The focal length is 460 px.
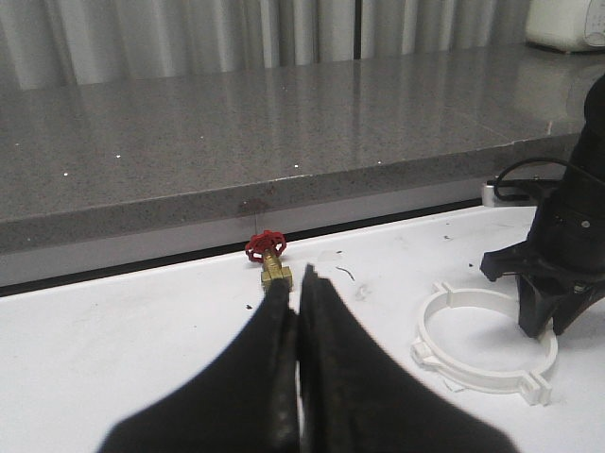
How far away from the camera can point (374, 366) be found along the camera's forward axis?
7.8cm

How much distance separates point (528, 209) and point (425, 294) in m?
0.265

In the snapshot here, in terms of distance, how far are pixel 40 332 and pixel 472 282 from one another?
1.560ft

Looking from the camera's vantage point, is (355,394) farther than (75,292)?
No

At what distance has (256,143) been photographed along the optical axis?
69.4 centimetres

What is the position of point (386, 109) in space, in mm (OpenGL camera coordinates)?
(145, 168, -816)

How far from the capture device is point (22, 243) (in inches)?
20.97

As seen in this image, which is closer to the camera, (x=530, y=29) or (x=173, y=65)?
(x=173, y=65)

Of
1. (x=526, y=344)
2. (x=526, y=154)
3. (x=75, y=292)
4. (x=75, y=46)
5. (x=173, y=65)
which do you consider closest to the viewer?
(x=526, y=344)

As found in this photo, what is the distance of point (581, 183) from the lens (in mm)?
368

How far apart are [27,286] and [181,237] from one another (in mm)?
189

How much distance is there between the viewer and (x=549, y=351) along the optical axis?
425 mm

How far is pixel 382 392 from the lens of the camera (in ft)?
0.225

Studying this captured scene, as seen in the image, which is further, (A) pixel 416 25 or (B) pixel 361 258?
(A) pixel 416 25

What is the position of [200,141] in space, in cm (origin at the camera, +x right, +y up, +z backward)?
(-15.8, 10.0, -71.6)

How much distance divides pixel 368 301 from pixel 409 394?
45.7 cm

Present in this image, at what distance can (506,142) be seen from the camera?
654 mm

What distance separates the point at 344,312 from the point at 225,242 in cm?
52.4

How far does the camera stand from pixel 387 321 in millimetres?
487

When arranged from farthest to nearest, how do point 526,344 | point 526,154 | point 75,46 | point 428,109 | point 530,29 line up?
1. point 530,29
2. point 75,46
3. point 428,109
4. point 526,154
5. point 526,344

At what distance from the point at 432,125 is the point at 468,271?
0.269 meters

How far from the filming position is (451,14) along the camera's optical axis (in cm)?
124.7

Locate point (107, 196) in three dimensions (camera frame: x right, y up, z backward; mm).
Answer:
(-235, 11, -558)
